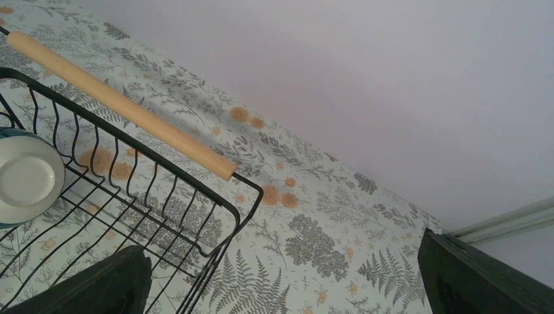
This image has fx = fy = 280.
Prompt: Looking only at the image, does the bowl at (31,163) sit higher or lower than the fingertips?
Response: higher

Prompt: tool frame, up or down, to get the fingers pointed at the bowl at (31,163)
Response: down

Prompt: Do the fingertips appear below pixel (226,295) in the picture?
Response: no

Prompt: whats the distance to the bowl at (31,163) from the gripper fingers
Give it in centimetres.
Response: 33.4 centimeters

